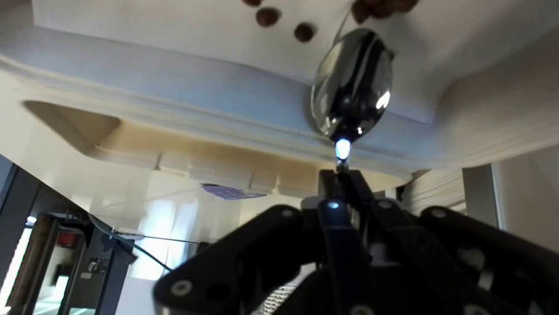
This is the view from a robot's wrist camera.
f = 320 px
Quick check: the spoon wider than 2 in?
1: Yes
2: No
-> 2
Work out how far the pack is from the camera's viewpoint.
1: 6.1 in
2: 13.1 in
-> 1
